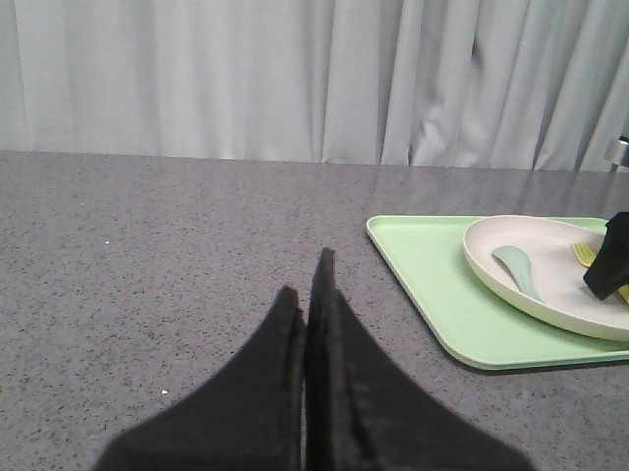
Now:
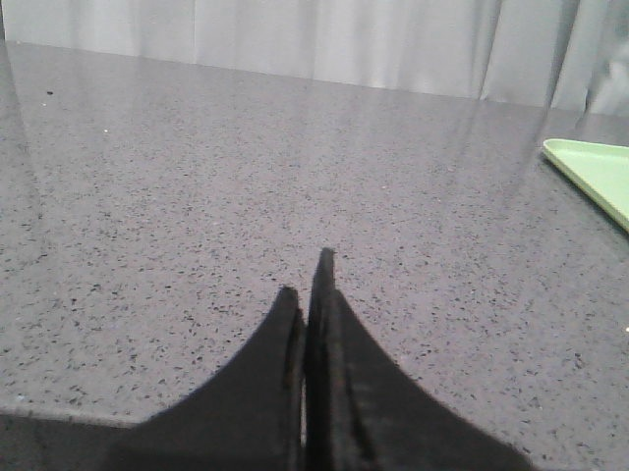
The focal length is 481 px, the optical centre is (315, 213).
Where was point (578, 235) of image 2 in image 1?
[385, 328]
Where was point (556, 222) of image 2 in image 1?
[369, 316]
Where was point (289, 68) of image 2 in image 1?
[136, 145]
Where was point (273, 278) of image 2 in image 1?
hidden
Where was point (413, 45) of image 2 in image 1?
[255, 119]
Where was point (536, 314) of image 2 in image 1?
hidden
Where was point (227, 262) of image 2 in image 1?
[65, 442]
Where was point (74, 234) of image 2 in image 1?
out of view
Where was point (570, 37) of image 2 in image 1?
[389, 106]
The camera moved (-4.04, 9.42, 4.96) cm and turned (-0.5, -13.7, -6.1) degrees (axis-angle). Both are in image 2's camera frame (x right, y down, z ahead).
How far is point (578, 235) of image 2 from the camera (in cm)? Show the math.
Match in image 1: (385, 328)
Lens distortion: small
Without the rotation = (385, 328) rotated by (0.5, 13.7, 6.1) degrees = (495, 344)
Disparity in y = 344 − 235 = 109 px
Pixels from centre = 344 − 213 = 131 px
Depth = (focal length × move down − pixels from centre × move ahead) / disparity = (481 × 9.42 − 131 × 4.96) / 109 = (4531.02 − 649.76) / 109 = 3881.26 / 109 = 35.6 cm
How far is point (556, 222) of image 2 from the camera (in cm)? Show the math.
Match in image 1: (369, 316)
Lens distortion: small
Without the rotation = (369, 316) rotated by (0.5, 13.7, 6.1) degrees = (479, 329)
Disparity in y = 329 − 222 = 107 px
Pixels from centre = 329 − 213 = 116 px
Depth = (focal length × move down − pixels from centre × move ahead) / disparity = (481 × 9.42 − 116 × 4.96) / 107 = (4531.02 − 575.36) / 107 = 3955.66 / 107 = 37.0 cm
